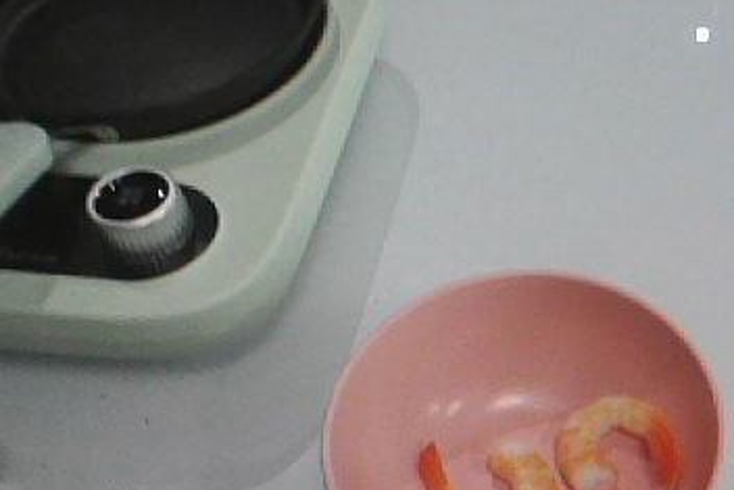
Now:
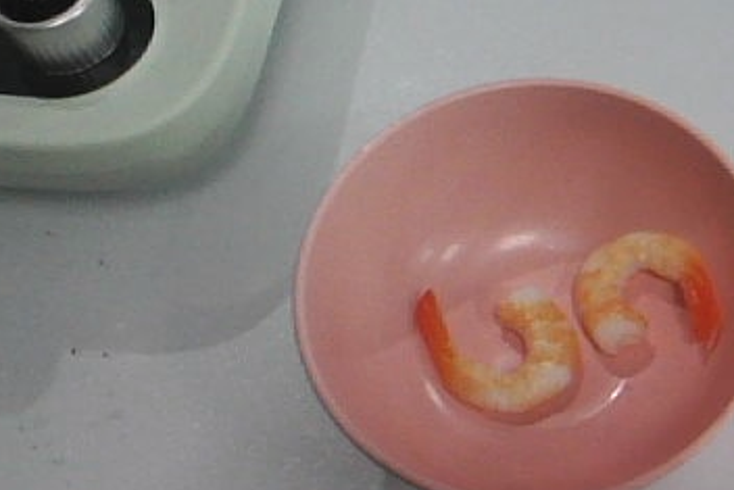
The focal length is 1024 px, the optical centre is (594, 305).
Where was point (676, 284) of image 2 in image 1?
[643, 440]
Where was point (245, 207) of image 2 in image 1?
[274, 376]
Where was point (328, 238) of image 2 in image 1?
[352, 392]
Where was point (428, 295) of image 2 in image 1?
[430, 447]
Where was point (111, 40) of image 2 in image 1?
[182, 237]
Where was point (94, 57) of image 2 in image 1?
[168, 250]
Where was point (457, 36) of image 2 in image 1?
[460, 241]
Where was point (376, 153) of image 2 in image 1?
[395, 324]
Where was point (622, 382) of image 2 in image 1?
out of view
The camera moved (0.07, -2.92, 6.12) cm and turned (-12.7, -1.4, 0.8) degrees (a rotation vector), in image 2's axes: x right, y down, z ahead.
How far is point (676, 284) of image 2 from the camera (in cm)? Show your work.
Same point in image 1: (643, 440)
Lens distortion: small
Corrected for the turn = (643, 440) rotated by (12.7, 1.4, -0.8) degrees = (668, 211)
Shift in y = 211 - 284 = -73 px
Pixels from centre = 211 - 305 = -94 px
Depth = (focal length * move down - pixels from centre * move ahead) / shift = (1024 * (-2.92) - (-94) * 6.12) / (-73) = (-2990.08 - (-575.28)) / (-73) = -2414.8 / (-73) = 33.1 cm
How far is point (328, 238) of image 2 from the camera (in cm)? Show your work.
Same point in image 1: (352, 392)
Lens distortion: small
Corrected for the turn = (352, 392) rotated by (12.7, 1.4, -0.8) degrees = (377, 167)
Shift in y = 167 - 238 = -71 px
Pixels from centre = 167 - 305 = -138 px
Depth = (focal length * move down - pixels from centre * move ahead) / shift = (1024 * (-2.92) - (-138) * 6.12) / (-71) = (-2990.08 - (-844.56)) / (-71) = -2145.52 / (-71) = 30.2 cm
